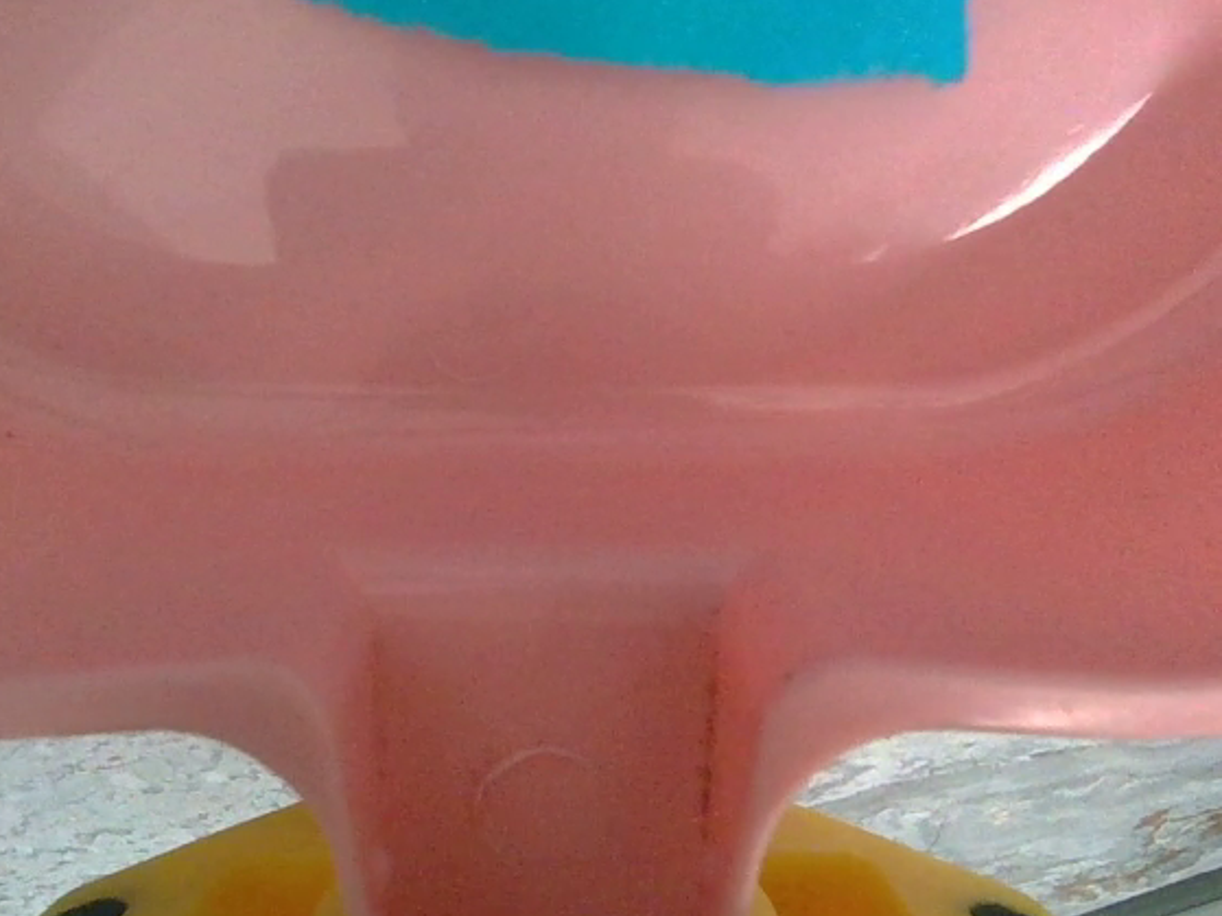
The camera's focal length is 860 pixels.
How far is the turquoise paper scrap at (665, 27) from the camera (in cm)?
6.8
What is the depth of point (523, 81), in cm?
6.8
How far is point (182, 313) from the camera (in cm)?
7.3
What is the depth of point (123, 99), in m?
0.068
